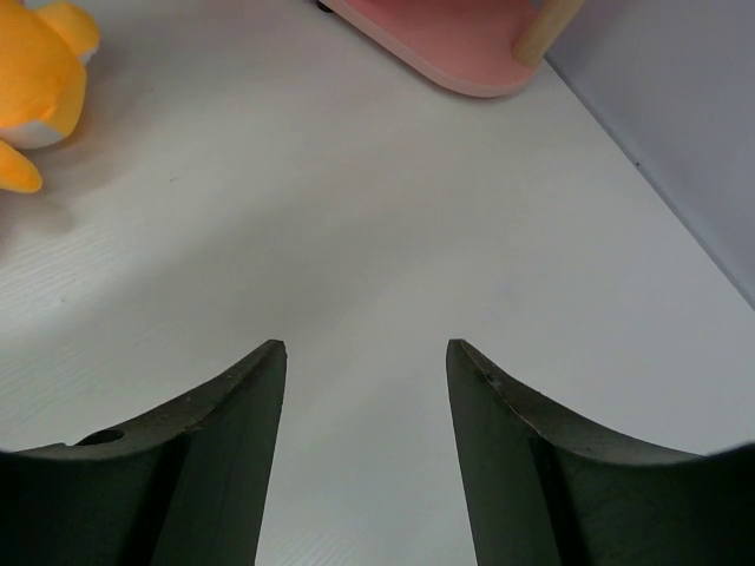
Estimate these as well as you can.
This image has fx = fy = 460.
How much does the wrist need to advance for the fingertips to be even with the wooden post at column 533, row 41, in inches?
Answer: 15.3 inches
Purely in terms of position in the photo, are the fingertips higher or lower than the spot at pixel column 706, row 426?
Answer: higher
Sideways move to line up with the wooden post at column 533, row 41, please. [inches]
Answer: 6.2 inches right
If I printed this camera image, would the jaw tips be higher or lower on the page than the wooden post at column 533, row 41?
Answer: lower
